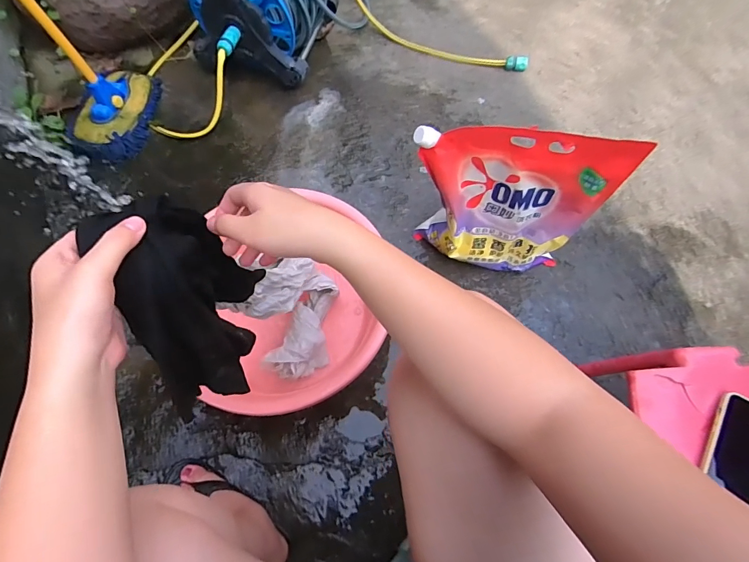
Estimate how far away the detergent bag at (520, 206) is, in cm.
75.1
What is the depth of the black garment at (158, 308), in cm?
37.8
